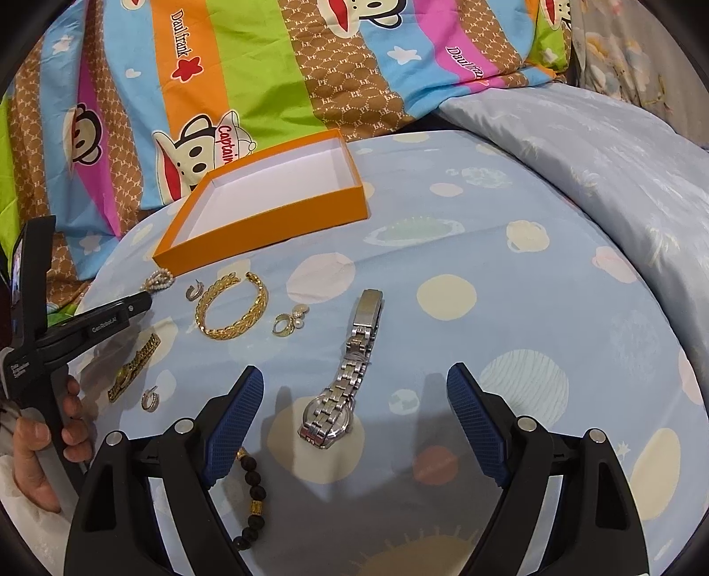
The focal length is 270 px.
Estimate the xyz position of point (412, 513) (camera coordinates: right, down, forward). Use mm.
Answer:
(24, 90, 87)

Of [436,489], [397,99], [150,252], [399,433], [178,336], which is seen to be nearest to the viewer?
[436,489]

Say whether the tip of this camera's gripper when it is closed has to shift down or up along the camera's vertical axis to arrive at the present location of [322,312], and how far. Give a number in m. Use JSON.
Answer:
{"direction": "up", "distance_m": 0.028}

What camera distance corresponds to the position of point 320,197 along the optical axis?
20.2cm

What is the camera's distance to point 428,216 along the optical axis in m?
0.21

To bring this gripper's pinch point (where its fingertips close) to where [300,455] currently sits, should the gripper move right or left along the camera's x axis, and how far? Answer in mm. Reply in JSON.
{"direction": "left", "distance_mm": 28}

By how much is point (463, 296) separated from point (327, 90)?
457mm

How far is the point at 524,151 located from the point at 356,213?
206 mm

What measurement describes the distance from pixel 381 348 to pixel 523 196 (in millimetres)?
193

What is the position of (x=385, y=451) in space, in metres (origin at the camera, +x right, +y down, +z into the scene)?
(0.013, 0.068, 0.109)

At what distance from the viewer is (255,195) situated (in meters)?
0.30

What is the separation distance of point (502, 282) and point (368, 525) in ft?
0.49

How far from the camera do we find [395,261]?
0.599 ft

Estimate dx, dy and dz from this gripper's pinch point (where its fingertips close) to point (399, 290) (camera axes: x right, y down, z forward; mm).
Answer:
(26, -42, 37)

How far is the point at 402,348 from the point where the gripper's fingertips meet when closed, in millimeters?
28

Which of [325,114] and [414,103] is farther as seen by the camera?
[325,114]

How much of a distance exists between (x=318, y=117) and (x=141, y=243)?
36.1cm

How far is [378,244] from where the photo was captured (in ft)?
0.64

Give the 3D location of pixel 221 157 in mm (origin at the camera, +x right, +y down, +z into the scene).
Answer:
(-250, -264, 417)

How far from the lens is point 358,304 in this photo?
0.515 ft

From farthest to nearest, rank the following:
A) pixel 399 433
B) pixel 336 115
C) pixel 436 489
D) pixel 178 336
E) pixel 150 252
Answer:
pixel 336 115 → pixel 150 252 → pixel 178 336 → pixel 399 433 → pixel 436 489

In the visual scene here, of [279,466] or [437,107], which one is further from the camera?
[437,107]

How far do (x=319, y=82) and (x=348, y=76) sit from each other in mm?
53

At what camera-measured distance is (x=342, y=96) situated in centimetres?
39.6

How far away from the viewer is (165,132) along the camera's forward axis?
0.35 meters

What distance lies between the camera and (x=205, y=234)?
8.15 inches

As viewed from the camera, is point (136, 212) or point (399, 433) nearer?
point (399, 433)
